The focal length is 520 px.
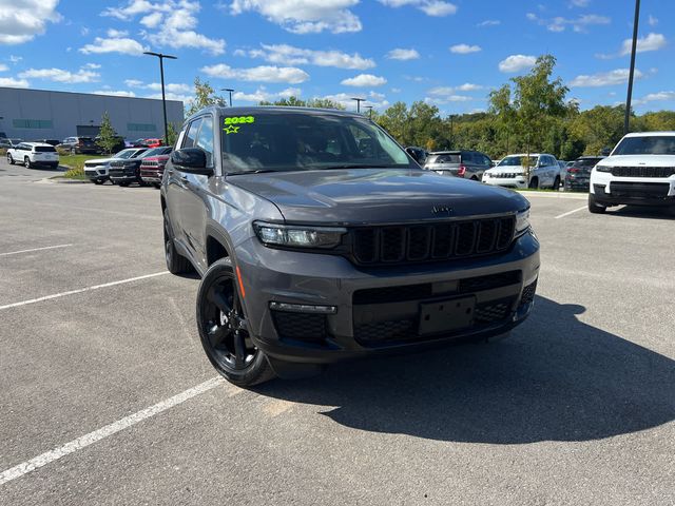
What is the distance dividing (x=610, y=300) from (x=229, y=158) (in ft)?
12.5

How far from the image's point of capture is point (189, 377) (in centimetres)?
345

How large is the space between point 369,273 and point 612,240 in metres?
7.08

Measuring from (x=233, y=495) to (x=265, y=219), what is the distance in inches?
51.6

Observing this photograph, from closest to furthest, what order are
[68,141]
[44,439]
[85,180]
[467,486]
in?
[467,486] → [44,439] → [85,180] → [68,141]

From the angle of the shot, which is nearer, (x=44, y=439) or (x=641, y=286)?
(x=44, y=439)

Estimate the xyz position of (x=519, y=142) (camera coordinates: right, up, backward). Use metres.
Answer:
(7.62, 4.62, -21.80)

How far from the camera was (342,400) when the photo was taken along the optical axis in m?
3.10

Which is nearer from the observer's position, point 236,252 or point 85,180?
point 236,252

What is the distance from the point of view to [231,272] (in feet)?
9.99

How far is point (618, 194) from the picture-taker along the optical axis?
10.4m

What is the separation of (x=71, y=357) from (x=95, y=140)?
2379 inches

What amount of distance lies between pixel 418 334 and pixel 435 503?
0.81 metres

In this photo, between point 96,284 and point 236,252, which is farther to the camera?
point 96,284

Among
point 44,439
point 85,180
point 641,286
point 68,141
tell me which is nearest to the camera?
point 44,439

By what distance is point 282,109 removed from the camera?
14.7ft

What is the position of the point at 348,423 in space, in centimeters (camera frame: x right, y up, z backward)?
(6, -93, -285)

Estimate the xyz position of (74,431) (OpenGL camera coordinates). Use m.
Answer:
(-1.42, -0.96, -2.80)

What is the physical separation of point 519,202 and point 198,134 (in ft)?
9.58

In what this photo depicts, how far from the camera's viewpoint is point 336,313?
2570 mm

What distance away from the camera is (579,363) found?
11.7 ft

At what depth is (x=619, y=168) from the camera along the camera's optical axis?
1034 cm

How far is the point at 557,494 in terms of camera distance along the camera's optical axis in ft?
7.35
